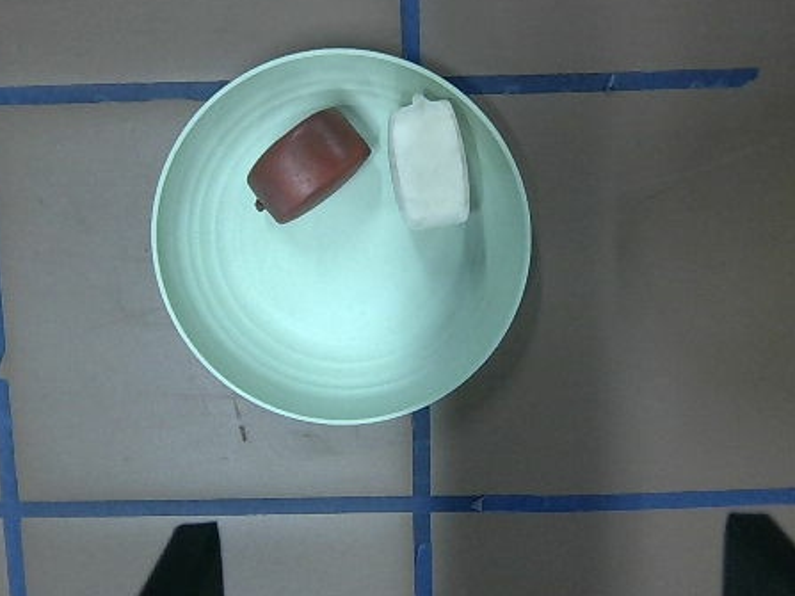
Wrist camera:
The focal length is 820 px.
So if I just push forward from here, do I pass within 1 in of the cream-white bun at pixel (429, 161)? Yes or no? No.
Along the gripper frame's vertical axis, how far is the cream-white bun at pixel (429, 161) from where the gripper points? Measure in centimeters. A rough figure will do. It's 7 cm up.
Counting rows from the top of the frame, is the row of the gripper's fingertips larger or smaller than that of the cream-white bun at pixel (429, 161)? The row number is larger for the gripper's fingertips.
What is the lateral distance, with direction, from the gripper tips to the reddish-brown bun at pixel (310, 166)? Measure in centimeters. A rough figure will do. Approximately 6 cm to the left.
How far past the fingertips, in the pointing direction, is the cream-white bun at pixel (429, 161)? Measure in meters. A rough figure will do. 0.26 m forward.
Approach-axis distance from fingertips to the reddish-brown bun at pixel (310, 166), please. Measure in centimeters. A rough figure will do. That'd be 26 cm.
